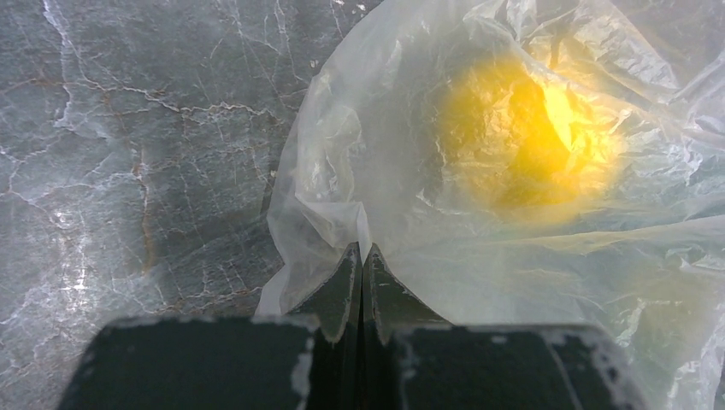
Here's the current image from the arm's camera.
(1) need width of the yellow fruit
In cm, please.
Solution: Roughly 7.1 cm.
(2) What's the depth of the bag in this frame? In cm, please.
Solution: Roughly 17.4 cm.
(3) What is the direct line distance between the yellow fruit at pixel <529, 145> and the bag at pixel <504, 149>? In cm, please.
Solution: Roughly 1.4 cm.
